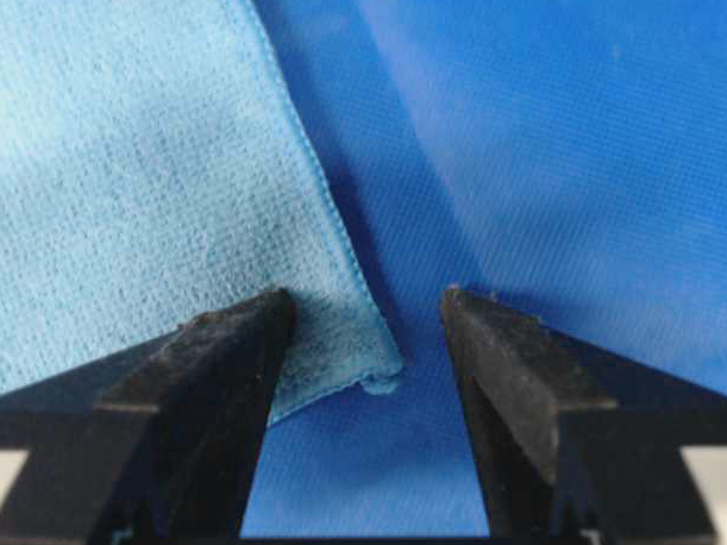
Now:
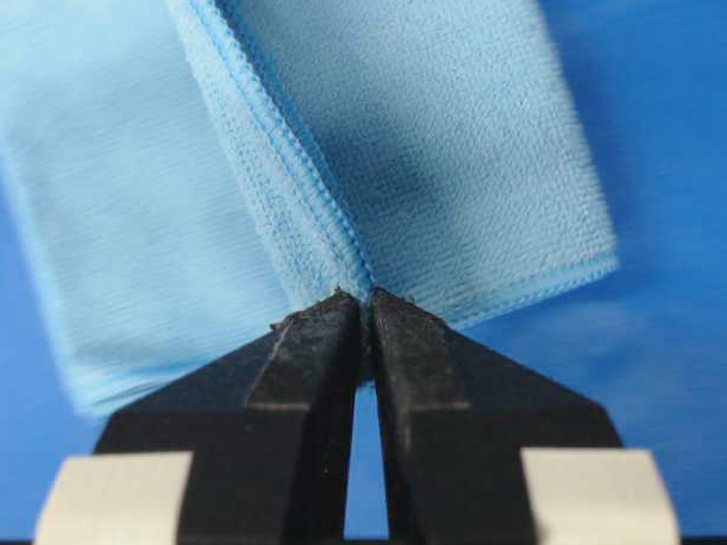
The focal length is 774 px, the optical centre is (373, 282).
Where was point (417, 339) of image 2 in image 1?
on the gripper
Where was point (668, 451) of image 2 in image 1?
out of view
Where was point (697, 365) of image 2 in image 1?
out of view
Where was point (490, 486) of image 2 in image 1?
on the gripper
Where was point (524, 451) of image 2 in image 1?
on the gripper
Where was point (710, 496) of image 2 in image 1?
out of view
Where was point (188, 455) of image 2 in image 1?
on the gripper
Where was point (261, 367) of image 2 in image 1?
on the gripper
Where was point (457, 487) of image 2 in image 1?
on the gripper
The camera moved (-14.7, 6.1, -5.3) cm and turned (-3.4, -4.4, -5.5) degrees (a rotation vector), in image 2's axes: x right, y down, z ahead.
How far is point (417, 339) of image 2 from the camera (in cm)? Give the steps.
In image 1: it moves with the camera, so can't triangulate
Estimated depth ≈ 11.5 cm
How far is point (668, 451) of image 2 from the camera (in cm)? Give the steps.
In image 1: out of view, so can't triangulate
Estimated depth ≈ 21.4 cm
